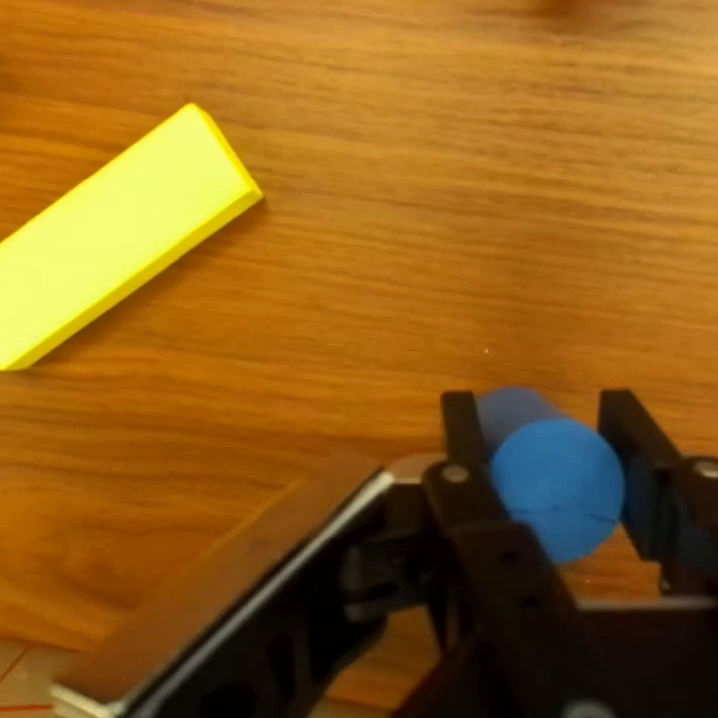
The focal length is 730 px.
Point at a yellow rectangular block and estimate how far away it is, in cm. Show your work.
Pixel: (173, 187)
Opposite edges: (67, 193), (135, 287)
Apparent size = sqrt((135 - 67)^2 + (287 - 193)^2) = 116 px
Real size ≈ 3.2 cm
Distance = focal length * real size / apparent size = 730 * 3.2 / 116 = 20.1 cm
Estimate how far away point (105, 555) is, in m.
0.236
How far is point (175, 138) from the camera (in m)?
0.207
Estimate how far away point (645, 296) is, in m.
0.216
